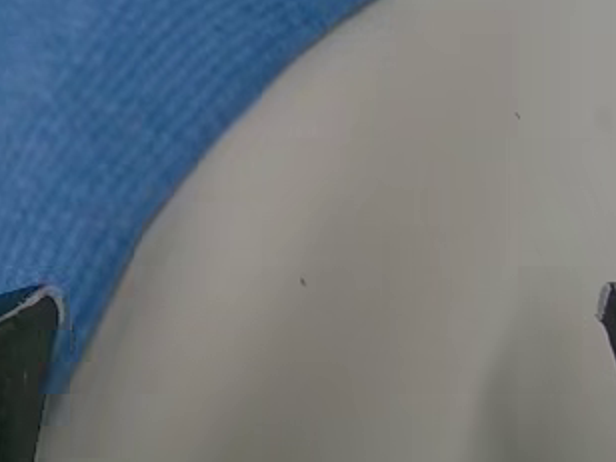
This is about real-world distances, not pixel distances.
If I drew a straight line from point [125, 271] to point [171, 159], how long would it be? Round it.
2cm
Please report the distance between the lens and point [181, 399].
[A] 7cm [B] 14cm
B
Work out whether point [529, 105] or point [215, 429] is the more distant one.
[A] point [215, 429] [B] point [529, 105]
B
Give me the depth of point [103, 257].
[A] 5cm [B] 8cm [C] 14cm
C
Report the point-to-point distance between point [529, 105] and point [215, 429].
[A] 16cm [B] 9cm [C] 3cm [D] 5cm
B
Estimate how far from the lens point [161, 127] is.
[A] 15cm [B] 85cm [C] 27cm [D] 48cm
A
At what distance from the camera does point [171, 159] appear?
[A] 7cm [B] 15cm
B
